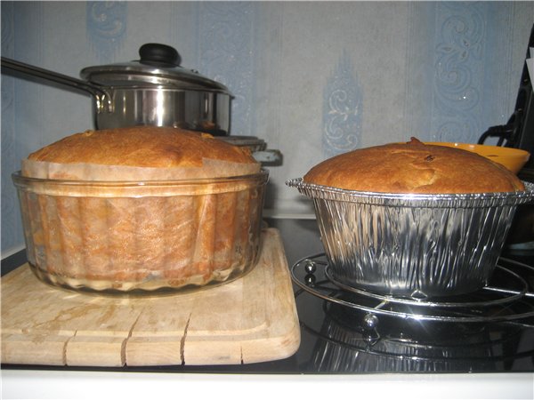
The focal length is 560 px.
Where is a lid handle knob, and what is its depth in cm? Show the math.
Position in the image: (159, 55)
Opposite edges: (139, 51), (181, 60)
Apparent size = √((181 − 139)² + (60 − 51)²) = 43 px
Physical size ≈ 5.0 cm
Depth = focal length × physical size ÷ apparent size = 560 × 5.0 ÷ 43 = 65.1 cm
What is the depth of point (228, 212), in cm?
45.4
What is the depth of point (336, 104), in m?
0.79
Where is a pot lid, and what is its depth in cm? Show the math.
Position in the image: (151, 72)
Opposite edges: (84, 68), (228, 90)
Apparent size = √((228 − 84)² + (90 − 68)²) = 146 px
Physical size ≈ 16.2 cm
Depth = focal length × physical size ÷ apparent size = 560 × 16.2 ÷ 146 = 62.1 cm
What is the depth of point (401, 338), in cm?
39.4
